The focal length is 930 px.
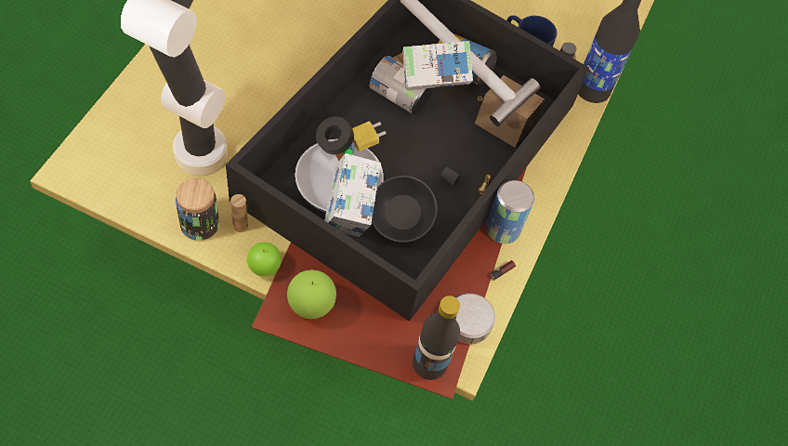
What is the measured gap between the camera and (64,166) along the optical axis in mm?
1717

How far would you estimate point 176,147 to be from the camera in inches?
67.73

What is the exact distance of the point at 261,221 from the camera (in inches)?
66.60

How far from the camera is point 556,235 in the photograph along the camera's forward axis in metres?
2.548

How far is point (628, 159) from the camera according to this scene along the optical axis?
2.703m

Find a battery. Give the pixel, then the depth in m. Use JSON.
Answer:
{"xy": [502, 270], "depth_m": 1.677}

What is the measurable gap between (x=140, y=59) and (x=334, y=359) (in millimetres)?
875

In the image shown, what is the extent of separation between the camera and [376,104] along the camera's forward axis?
1.852 m

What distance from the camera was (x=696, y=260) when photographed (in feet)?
8.371

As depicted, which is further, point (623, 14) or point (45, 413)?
point (45, 413)

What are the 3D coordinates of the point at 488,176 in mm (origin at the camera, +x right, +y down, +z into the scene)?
(179, -89, 1776)

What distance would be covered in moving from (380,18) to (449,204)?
392mm

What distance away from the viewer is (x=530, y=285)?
2.462m

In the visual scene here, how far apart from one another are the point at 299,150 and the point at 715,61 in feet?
5.550

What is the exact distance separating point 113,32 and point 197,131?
1271mm

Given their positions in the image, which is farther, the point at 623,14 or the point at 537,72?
the point at 537,72

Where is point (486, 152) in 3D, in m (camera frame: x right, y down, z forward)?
(0.180, -0.137, 1.819)

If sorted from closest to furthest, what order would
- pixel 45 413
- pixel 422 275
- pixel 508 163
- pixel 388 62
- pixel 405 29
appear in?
pixel 422 275
pixel 508 163
pixel 388 62
pixel 405 29
pixel 45 413
